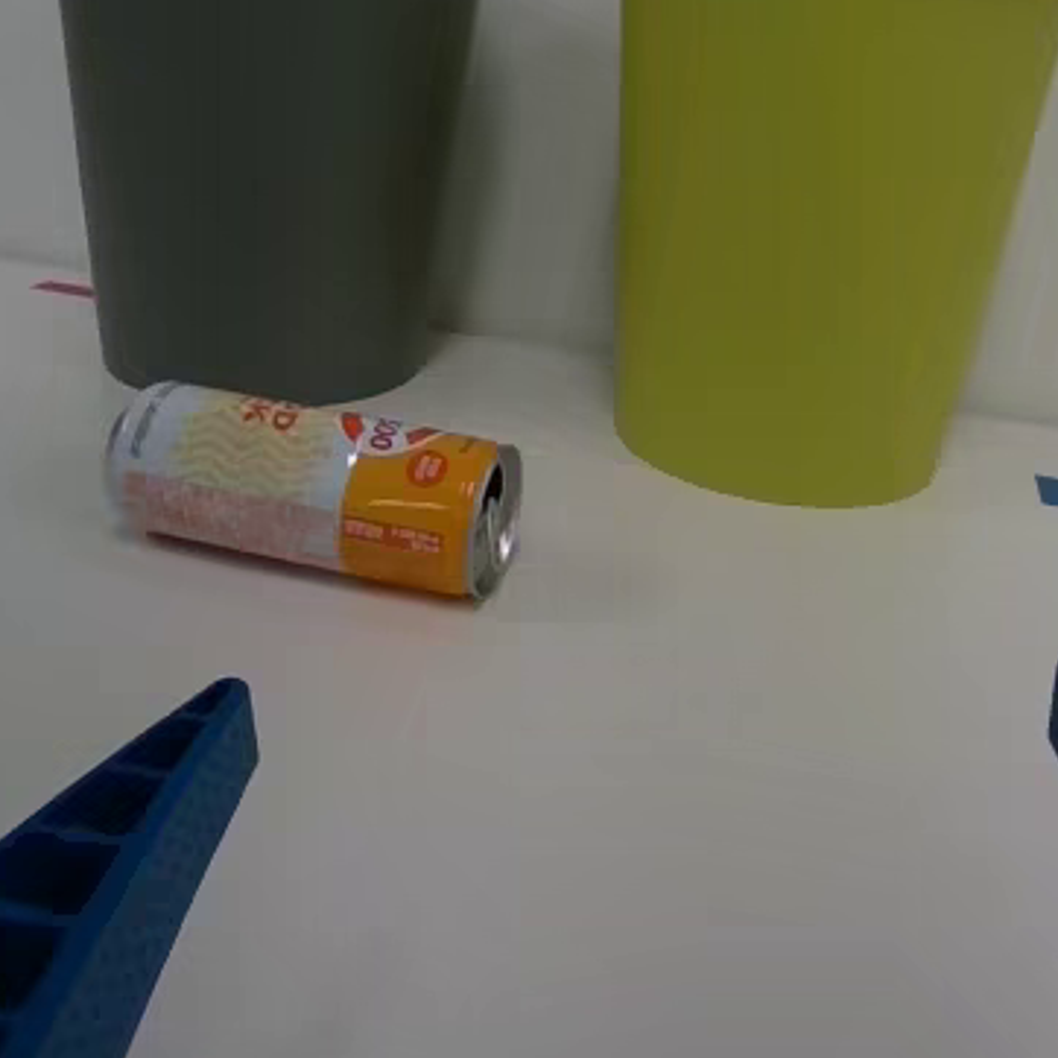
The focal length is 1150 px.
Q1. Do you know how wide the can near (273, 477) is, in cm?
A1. 5.0cm

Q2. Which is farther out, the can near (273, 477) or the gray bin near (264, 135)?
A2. the gray bin

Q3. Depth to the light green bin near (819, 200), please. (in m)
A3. 0.452m

